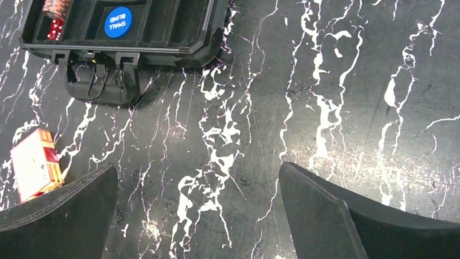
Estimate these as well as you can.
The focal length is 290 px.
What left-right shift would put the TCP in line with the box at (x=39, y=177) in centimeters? Around 22.6 cm to the left.
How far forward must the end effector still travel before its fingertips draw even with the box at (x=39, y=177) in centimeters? 12.6 cm more.
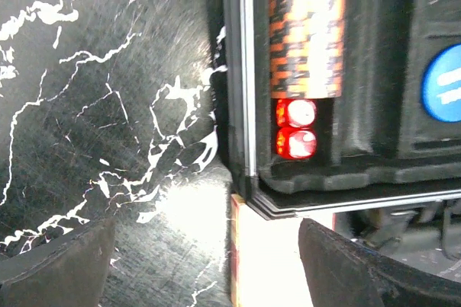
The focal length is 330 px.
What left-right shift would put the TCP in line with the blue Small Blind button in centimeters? Around 16.2 cm to the right.
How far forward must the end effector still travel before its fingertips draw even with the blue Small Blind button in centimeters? 10.2 cm more.
